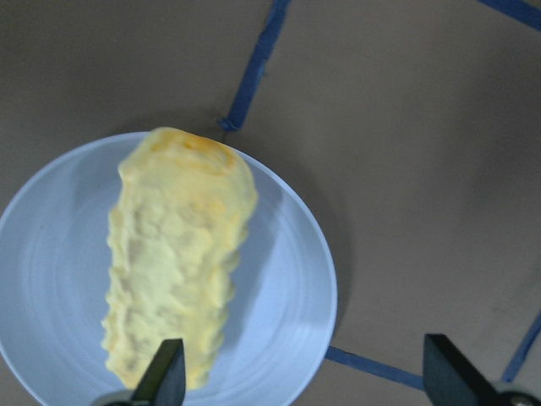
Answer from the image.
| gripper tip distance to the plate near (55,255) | 17 cm |
